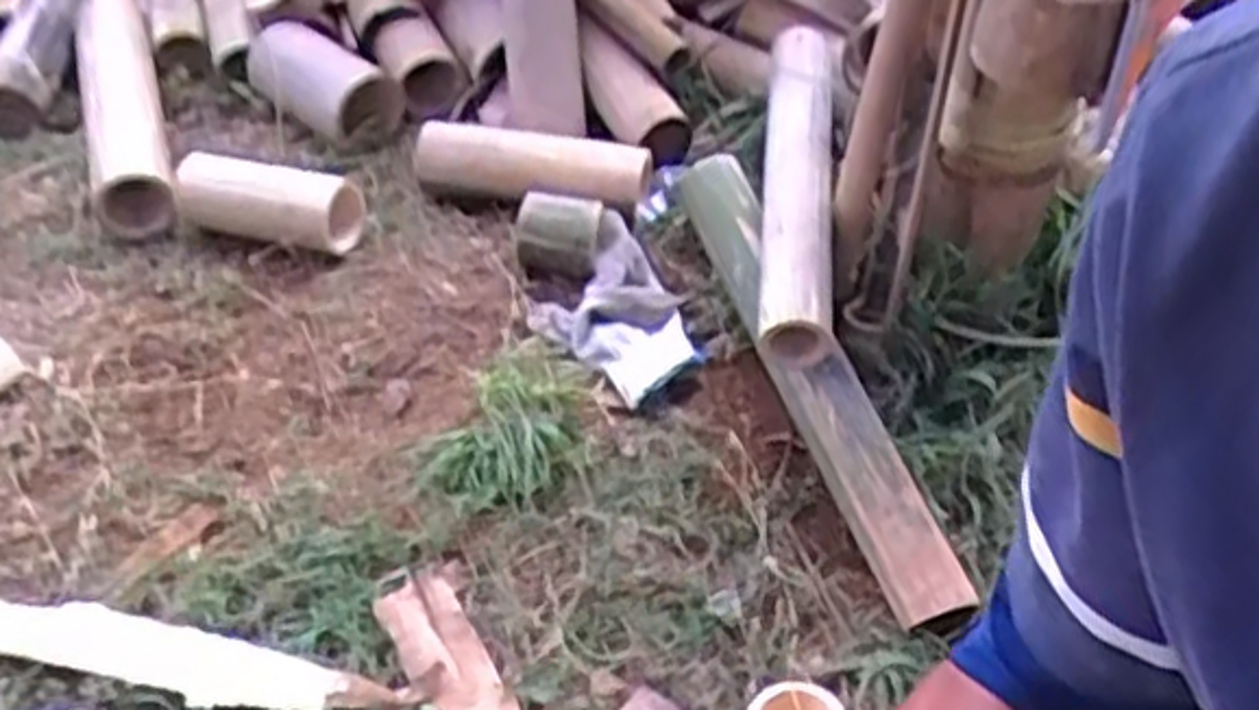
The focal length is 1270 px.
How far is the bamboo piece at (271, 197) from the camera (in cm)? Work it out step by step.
Edge pixels: (175, 182), (365, 221)
True size ~ 16.2 cm
Apparent size = sqrt((365 - 175)**2 + (221 - 182)**2) = 194 px
Depth = focal length * true size / apparent size = 1270 * 16.2 / 194 = 106.1 cm
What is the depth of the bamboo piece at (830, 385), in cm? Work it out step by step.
Edge pixels: (693, 163), (942, 616)
True size ~ 37.6 cm
Apparent size = sqrt((942 - 693)**2 + (616 - 163)**2) = 517 px
Depth = focal length * true size / apparent size = 1270 * 37.6 / 517 = 92.4 cm
